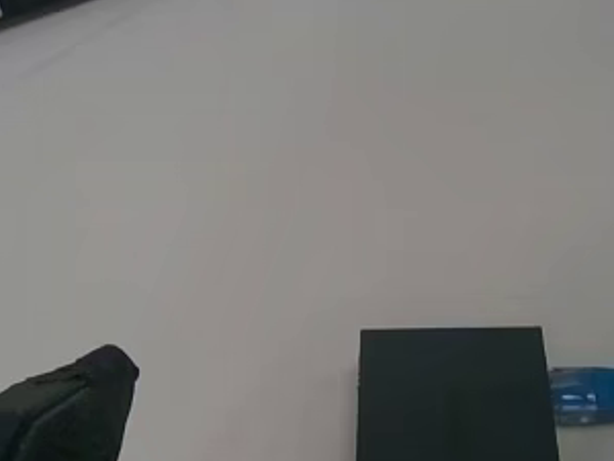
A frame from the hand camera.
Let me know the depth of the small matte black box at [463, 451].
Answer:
0.171m
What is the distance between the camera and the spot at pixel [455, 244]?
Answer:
0.238m
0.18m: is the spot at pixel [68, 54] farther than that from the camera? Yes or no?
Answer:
Yes
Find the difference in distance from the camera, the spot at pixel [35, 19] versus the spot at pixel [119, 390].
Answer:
0.247m
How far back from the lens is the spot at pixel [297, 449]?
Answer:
0.198m
